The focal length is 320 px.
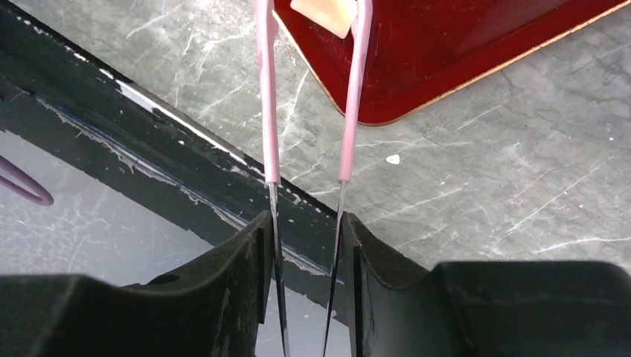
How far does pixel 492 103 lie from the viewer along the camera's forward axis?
8.35 inches

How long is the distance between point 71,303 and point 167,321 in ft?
0.063

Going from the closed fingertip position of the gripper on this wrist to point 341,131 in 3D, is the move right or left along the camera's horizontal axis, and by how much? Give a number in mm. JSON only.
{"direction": "right", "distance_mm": 21}

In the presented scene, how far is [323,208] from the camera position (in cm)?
28.9

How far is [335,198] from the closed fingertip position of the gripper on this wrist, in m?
0.132

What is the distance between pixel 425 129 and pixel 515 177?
3.06 inches

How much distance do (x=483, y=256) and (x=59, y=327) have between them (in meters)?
0.312

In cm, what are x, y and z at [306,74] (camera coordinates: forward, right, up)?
(22.3, -1.1, 7.1)

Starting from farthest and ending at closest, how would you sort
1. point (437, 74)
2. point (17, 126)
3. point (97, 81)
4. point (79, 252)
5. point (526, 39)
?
1. point (79, 252)
2. point (17, 126)
3. point (97, 81)
4. point (437, 74)
5. point (526, 39)

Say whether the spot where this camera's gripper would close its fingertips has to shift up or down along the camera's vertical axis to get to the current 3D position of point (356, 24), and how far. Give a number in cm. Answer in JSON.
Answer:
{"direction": "up", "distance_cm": 10.5}

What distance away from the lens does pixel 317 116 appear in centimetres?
23.9

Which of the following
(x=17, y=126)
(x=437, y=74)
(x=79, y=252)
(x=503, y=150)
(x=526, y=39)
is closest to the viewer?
(x=526, y=39)

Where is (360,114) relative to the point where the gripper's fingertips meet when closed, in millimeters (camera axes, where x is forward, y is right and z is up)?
(67, 32, 60)

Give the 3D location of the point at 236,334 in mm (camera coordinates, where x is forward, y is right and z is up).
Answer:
(84, -22, -41)

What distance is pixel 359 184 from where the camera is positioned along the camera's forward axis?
10.51 inches

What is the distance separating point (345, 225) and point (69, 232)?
0.395 m

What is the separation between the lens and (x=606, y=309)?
1.26 inches

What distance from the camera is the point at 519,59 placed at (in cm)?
17.6

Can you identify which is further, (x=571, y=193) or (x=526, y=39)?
(x=571, y=193)

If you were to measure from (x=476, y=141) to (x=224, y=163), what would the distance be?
20.1 centimetres

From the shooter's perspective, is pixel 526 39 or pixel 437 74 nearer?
pixel 526 39

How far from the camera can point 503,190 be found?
9.68 inches

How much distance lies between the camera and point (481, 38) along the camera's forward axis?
190 mm

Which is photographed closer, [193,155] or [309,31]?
[309,31]

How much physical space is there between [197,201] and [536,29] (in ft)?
0.943

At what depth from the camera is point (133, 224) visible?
0.343 metres

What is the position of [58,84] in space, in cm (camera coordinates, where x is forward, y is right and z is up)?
(26.3, -21.7, 7.6)
